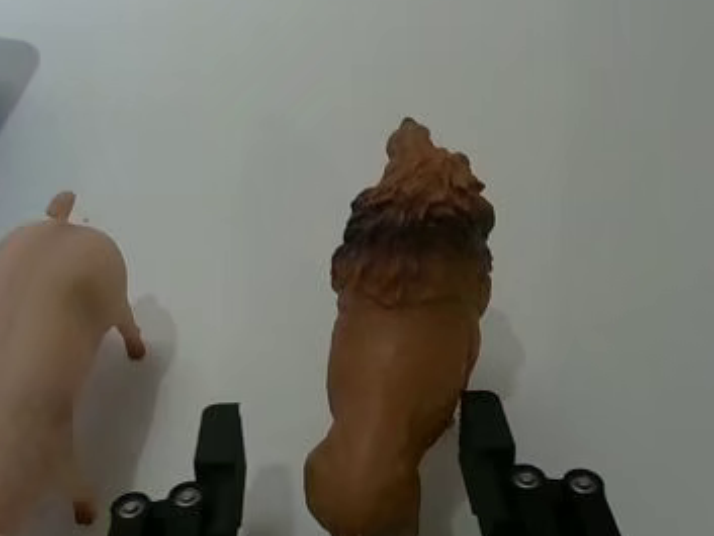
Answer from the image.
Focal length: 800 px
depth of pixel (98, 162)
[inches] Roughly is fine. 10 in
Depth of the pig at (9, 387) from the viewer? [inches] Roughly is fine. 6 in
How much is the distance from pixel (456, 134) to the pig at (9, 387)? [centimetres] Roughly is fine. 16 cm
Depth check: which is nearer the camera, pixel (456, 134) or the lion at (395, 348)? The lion at (395, 348)
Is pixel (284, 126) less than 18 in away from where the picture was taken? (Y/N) Y
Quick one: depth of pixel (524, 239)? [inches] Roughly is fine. 9 in
